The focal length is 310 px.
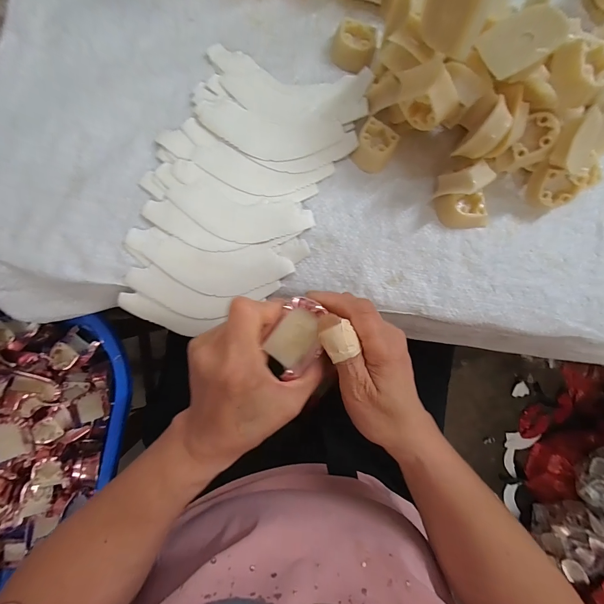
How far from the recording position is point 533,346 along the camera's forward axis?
1.008ft

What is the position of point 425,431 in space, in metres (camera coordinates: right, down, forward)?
(0.084, 0.088, 0.212)

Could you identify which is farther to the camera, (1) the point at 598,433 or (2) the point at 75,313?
(1) the point at 598,433

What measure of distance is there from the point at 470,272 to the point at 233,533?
0.946 ft

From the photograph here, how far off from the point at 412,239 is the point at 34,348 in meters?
0.452

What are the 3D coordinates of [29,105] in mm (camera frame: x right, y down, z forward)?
(-217, -156, 246)

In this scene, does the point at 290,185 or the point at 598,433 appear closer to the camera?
the point at 290,185

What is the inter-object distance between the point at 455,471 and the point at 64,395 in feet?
1.407

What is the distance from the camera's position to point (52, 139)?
0.246 m

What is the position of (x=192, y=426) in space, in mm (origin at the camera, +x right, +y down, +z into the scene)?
(-74, 84, 208)

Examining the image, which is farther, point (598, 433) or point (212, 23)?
point (598, 433)

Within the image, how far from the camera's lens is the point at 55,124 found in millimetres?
248

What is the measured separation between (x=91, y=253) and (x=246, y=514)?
242mm

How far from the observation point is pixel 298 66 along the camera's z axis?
0.918 feet

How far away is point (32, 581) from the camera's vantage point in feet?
0.624

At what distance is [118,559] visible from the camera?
0.197 metres

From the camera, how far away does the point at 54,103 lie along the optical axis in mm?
251

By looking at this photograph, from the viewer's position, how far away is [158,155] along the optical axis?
10.11 inches

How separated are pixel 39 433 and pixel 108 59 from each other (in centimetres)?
39.9

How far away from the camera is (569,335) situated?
0.931 feet

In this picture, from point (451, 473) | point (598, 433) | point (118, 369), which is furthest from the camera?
point (598, 433)

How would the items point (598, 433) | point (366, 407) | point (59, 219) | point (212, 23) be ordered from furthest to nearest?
point (598, 433), point (212, 23), point (59, 219), point (366, 407)

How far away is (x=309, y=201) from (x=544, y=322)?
237mm
